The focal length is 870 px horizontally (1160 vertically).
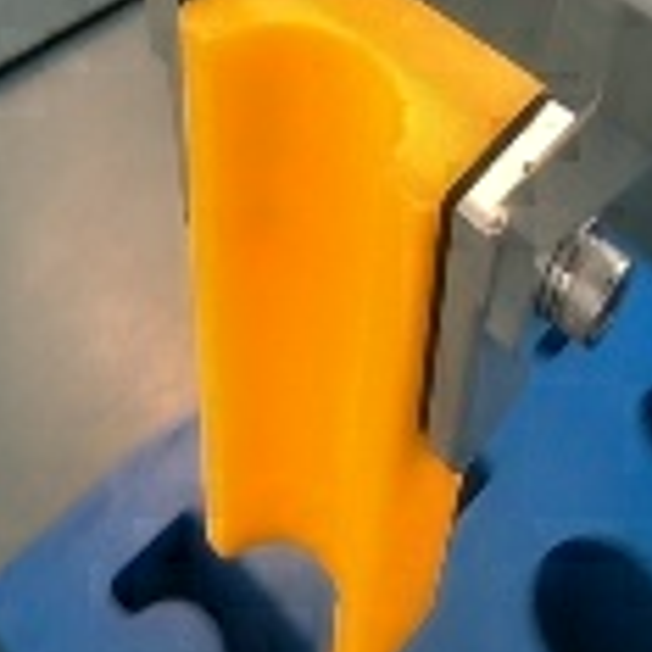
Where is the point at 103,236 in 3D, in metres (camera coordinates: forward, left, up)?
(0.373, 0.095, 0.028)

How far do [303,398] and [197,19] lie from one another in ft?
0.18

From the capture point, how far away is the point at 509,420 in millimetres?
268

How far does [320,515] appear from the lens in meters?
0.17

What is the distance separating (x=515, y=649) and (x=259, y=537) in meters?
0.08

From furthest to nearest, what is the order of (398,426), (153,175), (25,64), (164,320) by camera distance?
(25,64) > (153,175) > (164,320) > (398,426)

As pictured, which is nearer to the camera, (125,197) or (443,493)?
(443,493)

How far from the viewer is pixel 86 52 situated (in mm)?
448

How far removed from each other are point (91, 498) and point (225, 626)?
4.8 centimetres

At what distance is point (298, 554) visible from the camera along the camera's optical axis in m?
0.23

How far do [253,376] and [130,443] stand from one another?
168 mm

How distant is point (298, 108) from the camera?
0.13 m

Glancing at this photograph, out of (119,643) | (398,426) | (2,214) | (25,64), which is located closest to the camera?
(398,426)

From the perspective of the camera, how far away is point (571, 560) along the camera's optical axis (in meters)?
0.25

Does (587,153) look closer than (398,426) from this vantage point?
Yes

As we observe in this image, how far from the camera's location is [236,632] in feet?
0.80

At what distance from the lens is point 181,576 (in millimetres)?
247

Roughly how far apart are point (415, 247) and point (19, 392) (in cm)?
24.5

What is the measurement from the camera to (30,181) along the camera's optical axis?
389mm

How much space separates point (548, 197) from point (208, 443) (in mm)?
82

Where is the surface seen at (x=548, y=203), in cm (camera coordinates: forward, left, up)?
(10.5, -2.6, 1.0)

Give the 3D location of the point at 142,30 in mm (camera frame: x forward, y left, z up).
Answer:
(465, 96, 114)
